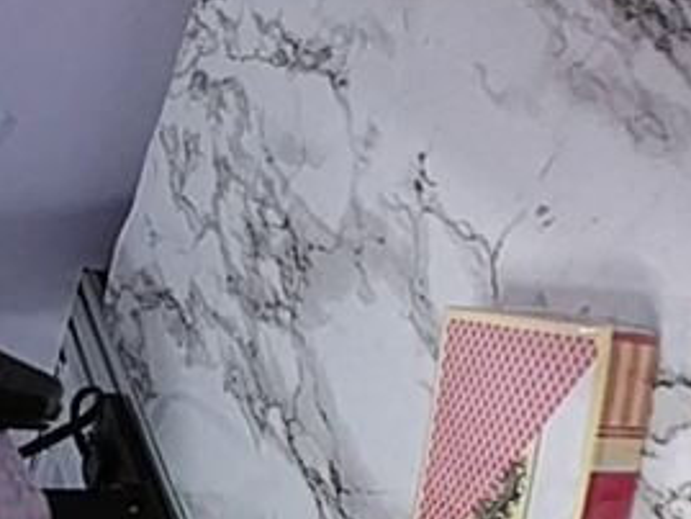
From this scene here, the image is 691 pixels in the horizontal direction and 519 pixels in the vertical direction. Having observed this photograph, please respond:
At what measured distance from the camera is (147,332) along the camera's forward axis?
505 mm

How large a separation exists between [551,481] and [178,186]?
322 millimetres

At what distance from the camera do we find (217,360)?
424 mm

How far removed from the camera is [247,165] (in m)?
0.42

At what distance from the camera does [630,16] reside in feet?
0.78

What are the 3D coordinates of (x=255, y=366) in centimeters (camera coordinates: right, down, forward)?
(-4.0, 4.8, 39.3)

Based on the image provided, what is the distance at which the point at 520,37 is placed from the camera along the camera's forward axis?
27.4 cm

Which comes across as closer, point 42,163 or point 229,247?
point 229,247

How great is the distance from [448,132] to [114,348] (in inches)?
12.81

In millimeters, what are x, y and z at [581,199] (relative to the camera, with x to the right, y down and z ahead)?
(68, -17, 247)

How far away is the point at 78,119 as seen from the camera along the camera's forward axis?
1.843 ft

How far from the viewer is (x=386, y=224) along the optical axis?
323 millimetres

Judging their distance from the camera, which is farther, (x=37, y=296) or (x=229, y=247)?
(x=37, y=296)

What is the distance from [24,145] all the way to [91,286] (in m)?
0.11

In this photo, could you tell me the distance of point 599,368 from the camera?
210 millimetres

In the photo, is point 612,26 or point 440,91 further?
point 440,91

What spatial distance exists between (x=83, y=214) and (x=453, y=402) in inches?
16.40

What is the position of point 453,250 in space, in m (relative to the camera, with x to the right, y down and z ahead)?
(0.036, -0.003, 0.292)

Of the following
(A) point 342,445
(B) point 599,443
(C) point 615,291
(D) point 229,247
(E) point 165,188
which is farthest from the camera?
(E) point 165,188

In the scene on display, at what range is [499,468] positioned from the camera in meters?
0.23

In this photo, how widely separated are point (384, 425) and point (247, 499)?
105mm

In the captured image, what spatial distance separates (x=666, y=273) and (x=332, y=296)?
15.6 cm

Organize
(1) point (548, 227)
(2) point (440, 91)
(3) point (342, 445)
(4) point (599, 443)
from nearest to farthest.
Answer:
(4) point (599, 443) < (1) point (548, 227) < (2) point (440, 91) < (3) point (342, 445)
